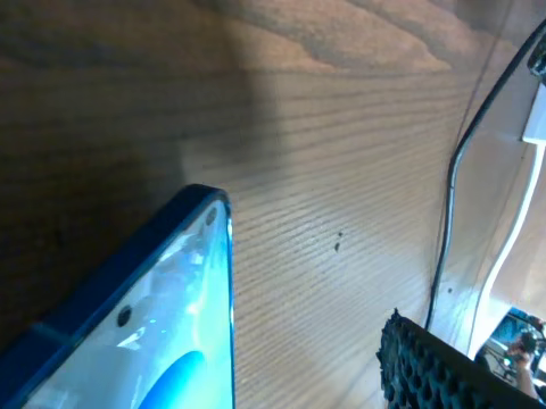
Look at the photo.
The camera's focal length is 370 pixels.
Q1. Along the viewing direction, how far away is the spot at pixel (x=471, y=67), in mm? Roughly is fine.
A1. The spot at pixel (x=471, y=67) sits about 222 millimeters away.

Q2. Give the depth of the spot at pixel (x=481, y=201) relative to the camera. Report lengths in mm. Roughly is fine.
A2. Around 340 millimeters.

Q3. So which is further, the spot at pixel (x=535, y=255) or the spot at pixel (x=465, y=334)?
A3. The spot at pixel (x=535, y=255) is deeper.

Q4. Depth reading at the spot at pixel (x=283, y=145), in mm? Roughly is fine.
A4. The spot at pixel (x=283, y=145) sits about 124 millimeters away.

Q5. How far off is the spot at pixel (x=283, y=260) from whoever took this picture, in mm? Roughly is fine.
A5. Estimated at 146 millimeters.

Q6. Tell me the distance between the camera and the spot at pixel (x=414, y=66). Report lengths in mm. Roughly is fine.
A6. It's 172 millimeters away.

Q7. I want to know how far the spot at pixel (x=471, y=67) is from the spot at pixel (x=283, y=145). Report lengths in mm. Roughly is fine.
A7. ~159 millimeters

